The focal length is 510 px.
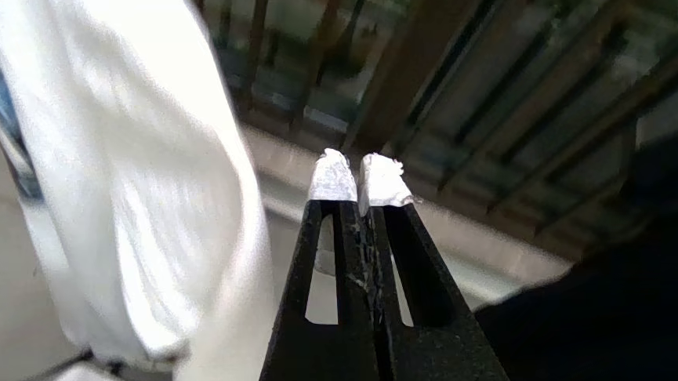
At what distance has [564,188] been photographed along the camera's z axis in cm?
108.5

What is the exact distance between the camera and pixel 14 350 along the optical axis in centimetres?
113.4

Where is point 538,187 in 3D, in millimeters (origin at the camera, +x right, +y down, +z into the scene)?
(423, -6, 1100)

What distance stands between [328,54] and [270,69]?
0.518ft

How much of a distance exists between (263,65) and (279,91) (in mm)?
78

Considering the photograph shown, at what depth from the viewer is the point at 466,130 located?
1.038 metres

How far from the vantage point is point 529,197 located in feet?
3.698

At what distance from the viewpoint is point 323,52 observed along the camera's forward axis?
1000 millimetres

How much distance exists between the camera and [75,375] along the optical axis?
3.069 ft

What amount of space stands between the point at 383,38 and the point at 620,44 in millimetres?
382

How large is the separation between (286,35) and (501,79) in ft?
1.361

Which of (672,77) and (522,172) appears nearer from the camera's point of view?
(672,77)

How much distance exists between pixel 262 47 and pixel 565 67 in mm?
572

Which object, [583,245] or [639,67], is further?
[583,245]

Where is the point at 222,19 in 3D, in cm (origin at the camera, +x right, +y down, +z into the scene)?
(-23.6, -34.6, 100.4)

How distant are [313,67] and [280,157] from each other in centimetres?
23.0

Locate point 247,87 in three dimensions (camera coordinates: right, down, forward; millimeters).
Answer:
(-211, -235, 1139)

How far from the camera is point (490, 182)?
1.130 metres

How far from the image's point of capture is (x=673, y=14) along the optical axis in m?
0.725

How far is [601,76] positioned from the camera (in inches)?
33.36
